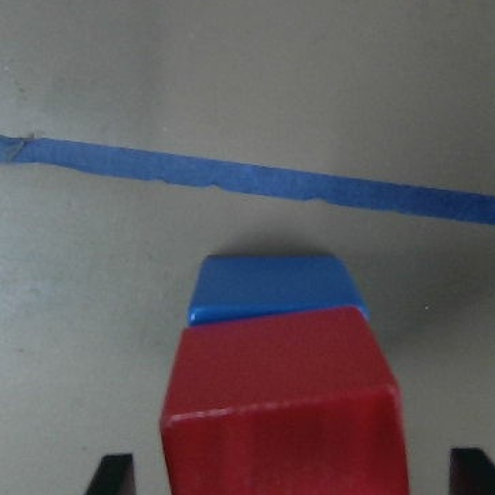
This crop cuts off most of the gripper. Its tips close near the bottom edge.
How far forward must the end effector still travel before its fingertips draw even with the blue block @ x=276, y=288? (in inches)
Only counting the approach direction, the blue block @ x=276, y=288 is forward of the fingertip plane by 1.3 in.
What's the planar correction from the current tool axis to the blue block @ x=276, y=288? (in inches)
Aligning the claw with the blue block @ x=276, y=288 in the tool frame takes 0.1 in left and 1.6 in up.
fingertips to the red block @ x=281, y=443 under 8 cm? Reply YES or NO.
YES
